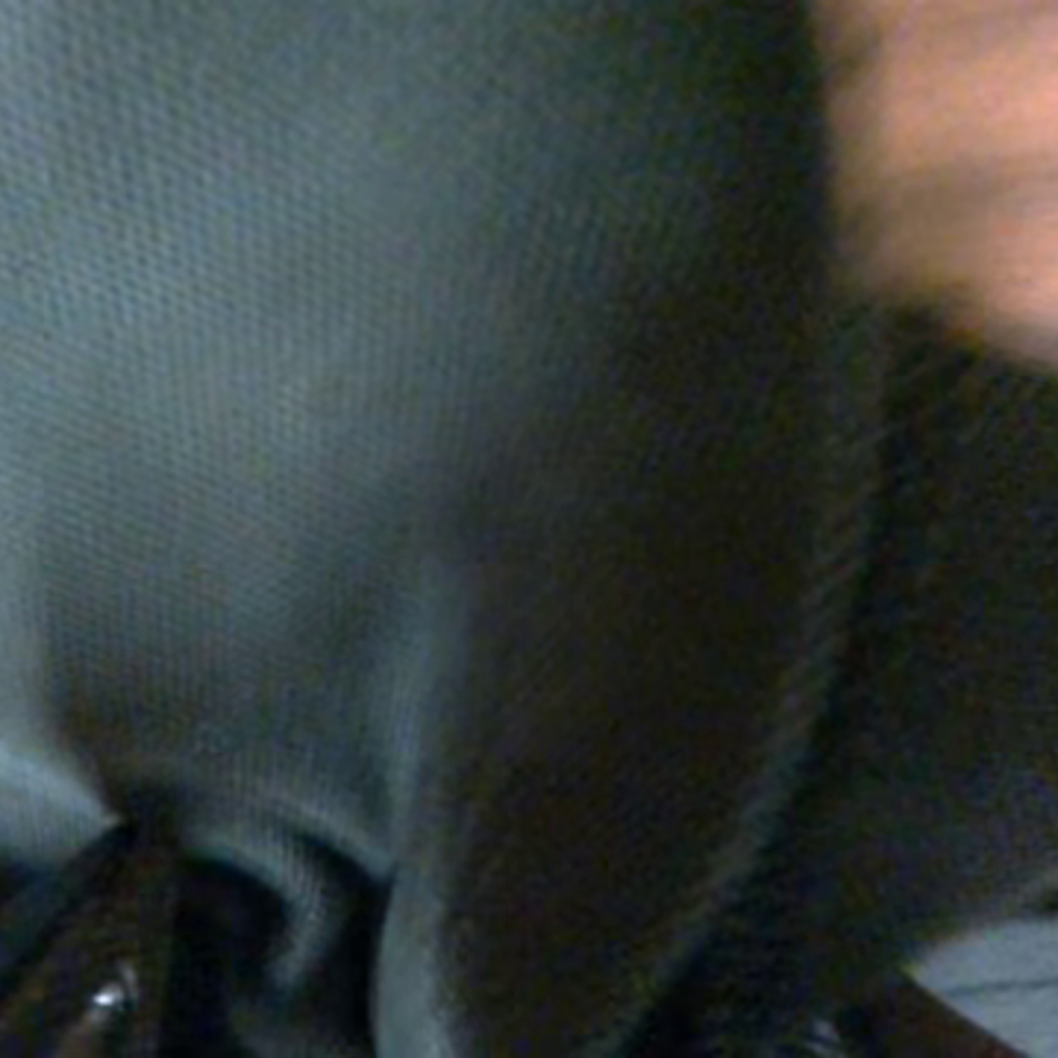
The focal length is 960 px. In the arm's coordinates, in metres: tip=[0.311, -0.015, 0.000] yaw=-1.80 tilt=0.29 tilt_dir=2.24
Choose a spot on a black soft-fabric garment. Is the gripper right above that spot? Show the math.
Black soft-fabric garment: pixel (207, 415)
Where the gripper would land: (409, 875)
Gap right in the picture ~ -0.016 m
Gap up in the picture ~ 0.048 m
Picture right, in the arm's axes = (cos(yaw), sin(yaw)) = (cos(-1.80), sin(-1.80)) = (-0.227, -0.974)
Picture up, in the arm's axes = (-sin(yaw), cos(yaw)) = (0.974, -0.227)
Move = gap right * picture right + gap up * picture up = -0.016 * (-0.227, -0.974) + 0.048 * (0.974, -0.227) = (0.050, 0.005) m
Target = tip + move = (0.311, -0.015) + (0.050, 0.005) = (0.361, -0.010) m
Distance to move = sqrt(0.050**2 + 0.005**2) = 0.050 m
Lined up (within 0.02 m)? 0.050 >= 0.02, so no
